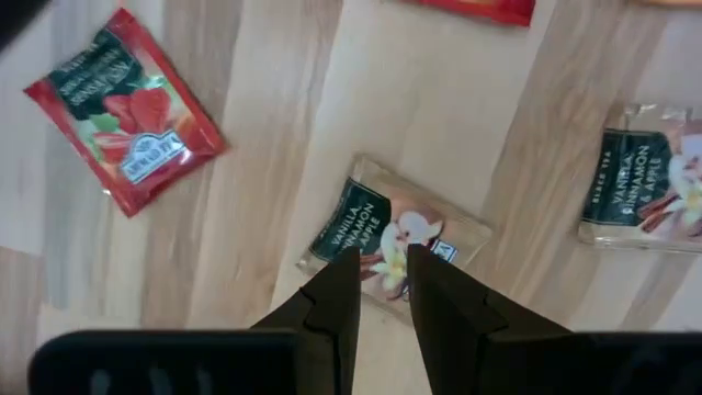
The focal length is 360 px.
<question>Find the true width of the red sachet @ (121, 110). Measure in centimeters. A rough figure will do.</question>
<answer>7</answer>
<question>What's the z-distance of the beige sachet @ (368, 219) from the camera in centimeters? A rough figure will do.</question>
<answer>18</answer>
